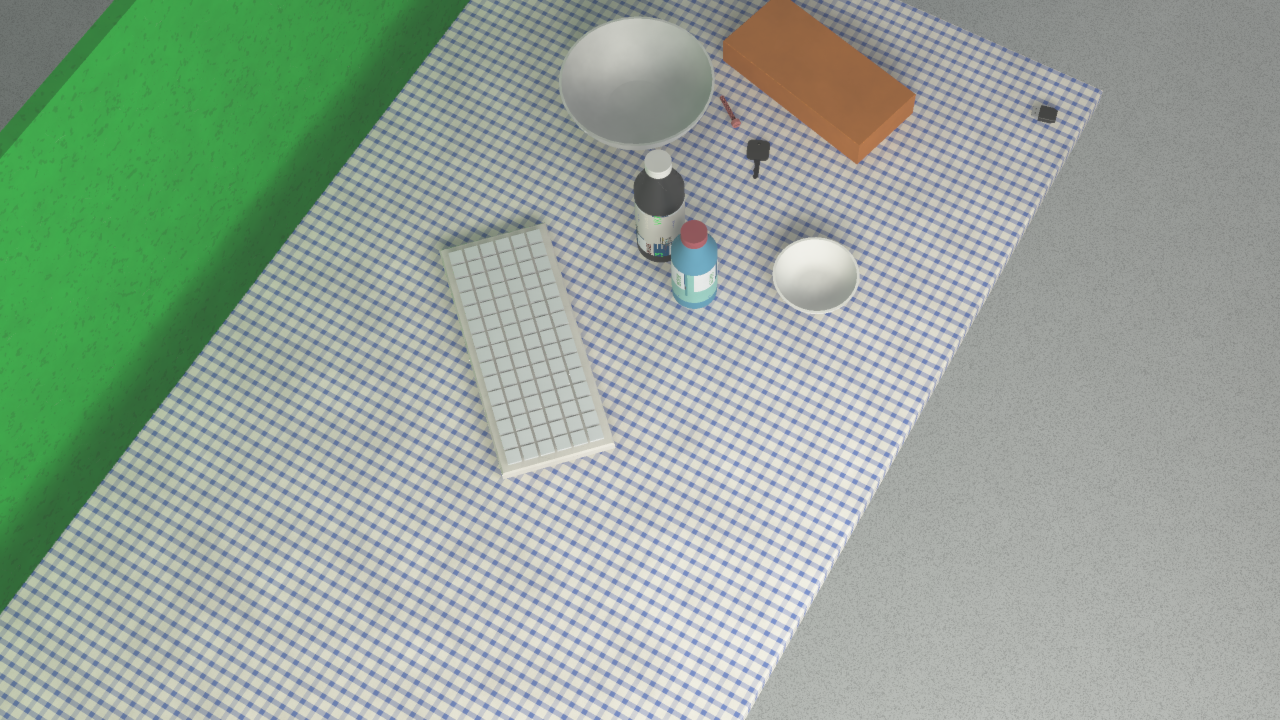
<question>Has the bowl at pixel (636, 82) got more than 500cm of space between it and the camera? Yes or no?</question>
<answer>no</answer>
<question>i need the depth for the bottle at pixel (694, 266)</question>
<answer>210cm</answer>
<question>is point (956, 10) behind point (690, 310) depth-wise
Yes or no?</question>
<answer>yes</answer>
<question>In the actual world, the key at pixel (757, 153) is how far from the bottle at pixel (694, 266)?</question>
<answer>24cm</answer>
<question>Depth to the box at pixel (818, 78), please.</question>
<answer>227cm</answer>
